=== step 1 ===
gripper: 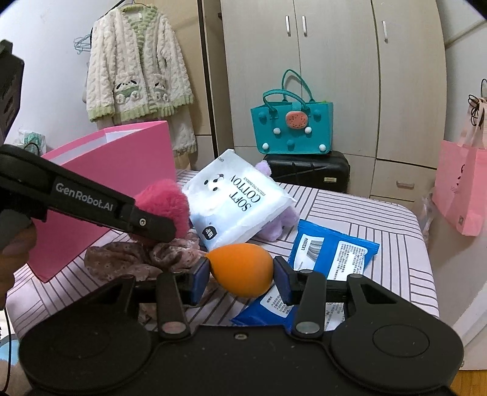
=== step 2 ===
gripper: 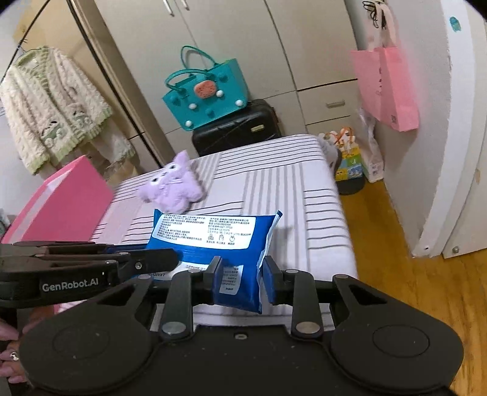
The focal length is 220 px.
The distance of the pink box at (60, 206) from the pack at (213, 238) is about 29.4 centimeters.
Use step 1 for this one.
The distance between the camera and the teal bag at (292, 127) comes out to 79.2 centimeters.
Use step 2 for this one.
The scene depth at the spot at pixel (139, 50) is 79.0 centimeters.
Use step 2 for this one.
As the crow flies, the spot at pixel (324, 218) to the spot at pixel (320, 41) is 97.4 centimeters.
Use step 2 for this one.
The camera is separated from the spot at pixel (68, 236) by 29.4 centimeters.
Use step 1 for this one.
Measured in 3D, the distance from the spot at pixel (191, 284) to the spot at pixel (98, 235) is 22.4 centimeters.
